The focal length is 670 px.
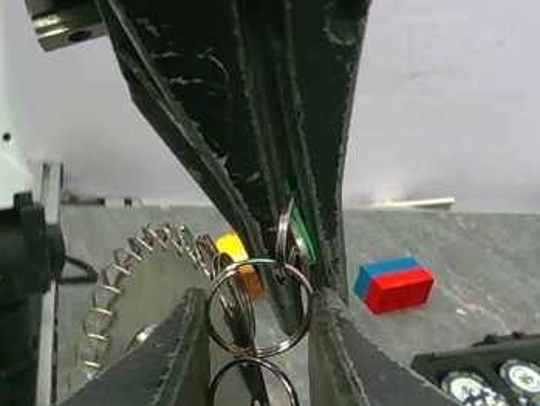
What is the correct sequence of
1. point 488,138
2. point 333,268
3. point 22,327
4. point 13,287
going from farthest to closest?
point 488,138
point 22,327
point 13,287
point 333,268

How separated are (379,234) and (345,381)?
26.71 inches

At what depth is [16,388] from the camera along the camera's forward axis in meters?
0.469

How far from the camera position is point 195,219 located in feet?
2.417

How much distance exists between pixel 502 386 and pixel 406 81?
16.91 inches

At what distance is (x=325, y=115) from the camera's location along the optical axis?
129 millimetres

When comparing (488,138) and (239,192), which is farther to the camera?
(488,138)

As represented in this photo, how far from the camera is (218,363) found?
0.146m

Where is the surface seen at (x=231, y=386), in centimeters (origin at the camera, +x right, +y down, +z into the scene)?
(-0.9, 4.1, 14.7)

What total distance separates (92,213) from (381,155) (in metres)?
0.371

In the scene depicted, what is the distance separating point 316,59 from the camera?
0.398ft

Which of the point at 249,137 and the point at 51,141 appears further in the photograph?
the point at 51,141

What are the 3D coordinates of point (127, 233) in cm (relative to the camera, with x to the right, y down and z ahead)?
(-14.6, 3.1, 68.8)

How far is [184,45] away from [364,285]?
55.0 cm

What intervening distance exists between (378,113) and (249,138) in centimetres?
72.2

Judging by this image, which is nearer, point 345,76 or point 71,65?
point 345,76

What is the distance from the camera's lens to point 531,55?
83.1 centimetres

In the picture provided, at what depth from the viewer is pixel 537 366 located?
0.518 meters

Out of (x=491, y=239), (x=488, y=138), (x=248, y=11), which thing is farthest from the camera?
(x=488, y=138)

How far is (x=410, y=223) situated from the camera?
790mm

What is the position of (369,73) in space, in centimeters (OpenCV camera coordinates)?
(11.7, -15.2, 79.8)

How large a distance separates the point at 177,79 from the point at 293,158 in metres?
0.030

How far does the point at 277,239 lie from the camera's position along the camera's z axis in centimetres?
14.3
